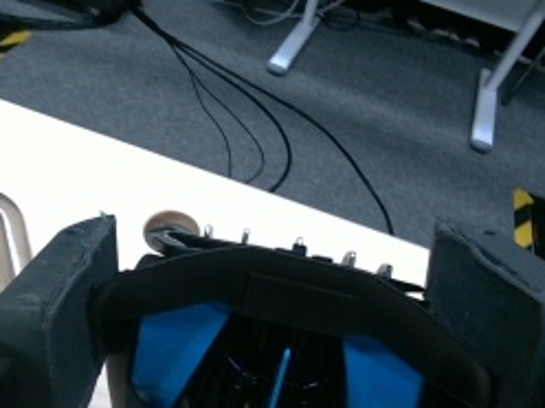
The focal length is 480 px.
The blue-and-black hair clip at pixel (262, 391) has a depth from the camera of 0.087 meters.
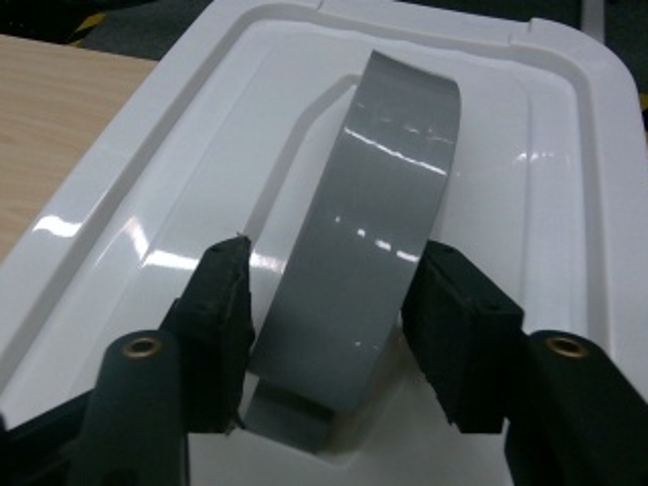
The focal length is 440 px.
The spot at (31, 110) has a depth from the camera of 0.328 meters.
